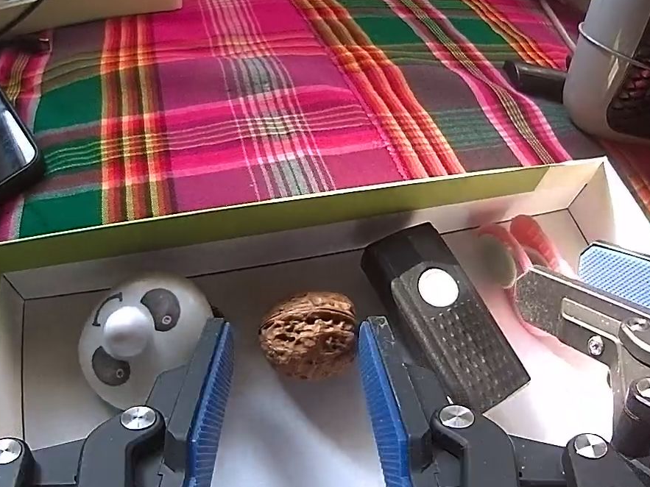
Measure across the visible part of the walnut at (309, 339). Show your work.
True span ≈ 2.5 cm
Endpoints: (299, 293), (319, 379)
Apparent span = √((319 − 299)² + (379 − 293)²) = 88 px
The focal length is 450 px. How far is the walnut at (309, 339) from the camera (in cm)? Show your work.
Depth = focal length × true span ÷ apparent span = 450 × 2.5 ÷ 88 = 12.8 cm
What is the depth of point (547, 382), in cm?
13.8
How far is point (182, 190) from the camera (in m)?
0.176
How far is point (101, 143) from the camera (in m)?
0.188
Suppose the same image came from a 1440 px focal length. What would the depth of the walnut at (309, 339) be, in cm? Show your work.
Depth = focal length × true span ÷ apparent span = 1440 × 2.5 ÷ 88 = 40.9 cm
